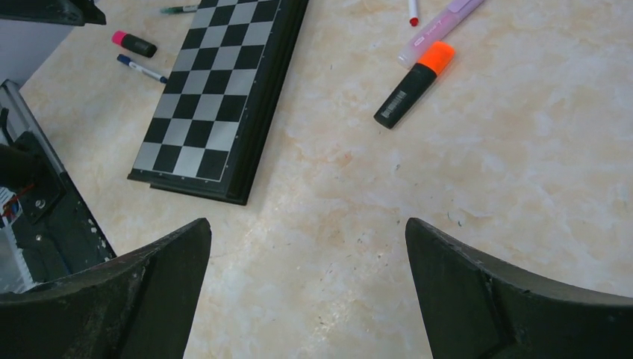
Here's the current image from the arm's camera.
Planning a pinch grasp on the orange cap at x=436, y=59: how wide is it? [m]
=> 0.032
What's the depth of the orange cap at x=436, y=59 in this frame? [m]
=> 0.334
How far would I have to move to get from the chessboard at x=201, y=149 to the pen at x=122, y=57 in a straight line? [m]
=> 0.309
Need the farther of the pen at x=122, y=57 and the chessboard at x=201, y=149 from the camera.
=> pen
